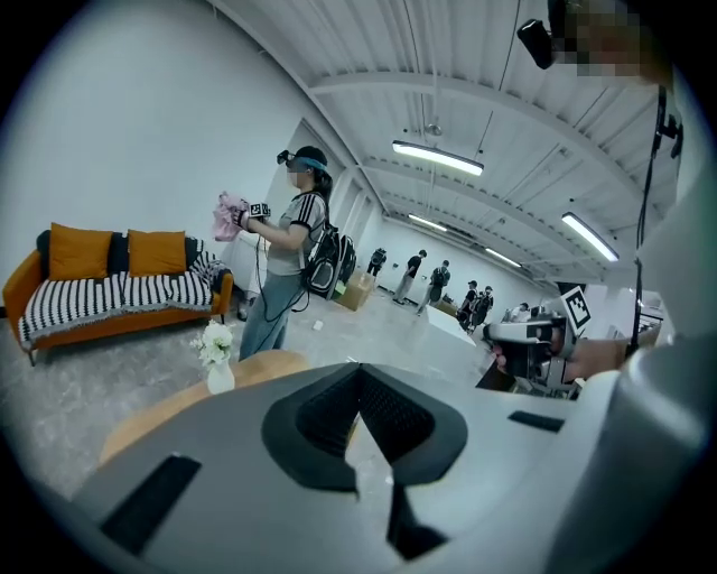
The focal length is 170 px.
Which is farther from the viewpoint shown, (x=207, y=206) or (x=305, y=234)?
(x=207, y=206)

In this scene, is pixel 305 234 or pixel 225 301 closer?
pixel 305 234

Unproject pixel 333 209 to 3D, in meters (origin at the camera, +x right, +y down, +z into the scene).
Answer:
(-0.517, -1.477, 3.289)

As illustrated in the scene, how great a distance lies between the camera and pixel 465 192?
8.113ft

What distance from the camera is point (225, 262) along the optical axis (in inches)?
65.87

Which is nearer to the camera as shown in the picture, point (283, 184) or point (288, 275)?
point (288, 275)

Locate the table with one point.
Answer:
(157, 410)

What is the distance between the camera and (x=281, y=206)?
2213 millimetres

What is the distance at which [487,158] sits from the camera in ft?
5.218

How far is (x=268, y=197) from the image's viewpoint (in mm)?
1935

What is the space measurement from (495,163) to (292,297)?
2817mm

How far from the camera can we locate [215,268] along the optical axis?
1.174 m

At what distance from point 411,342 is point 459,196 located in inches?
119.71

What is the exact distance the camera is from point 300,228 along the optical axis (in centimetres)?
76.7

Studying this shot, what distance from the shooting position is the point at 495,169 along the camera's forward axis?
170.3cm

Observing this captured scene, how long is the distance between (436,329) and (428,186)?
9.559 ft

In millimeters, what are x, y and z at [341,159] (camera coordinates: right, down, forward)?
(-323, -2259, 2741)

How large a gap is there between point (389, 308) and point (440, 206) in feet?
9.661
